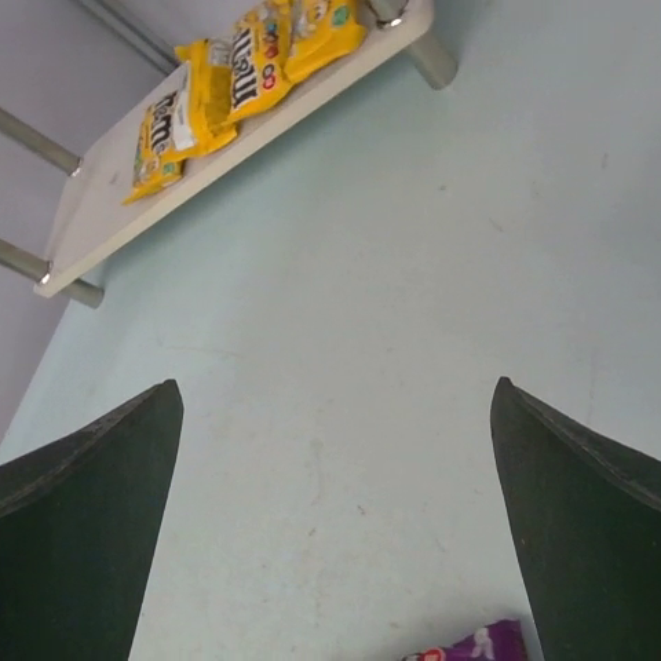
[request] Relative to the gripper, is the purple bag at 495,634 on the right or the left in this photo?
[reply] Right.
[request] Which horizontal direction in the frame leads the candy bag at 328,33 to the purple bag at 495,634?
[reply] Right.
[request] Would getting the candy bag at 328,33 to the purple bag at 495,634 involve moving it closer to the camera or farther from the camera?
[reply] Closer.
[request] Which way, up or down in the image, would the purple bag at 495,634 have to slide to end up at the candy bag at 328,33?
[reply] Up.
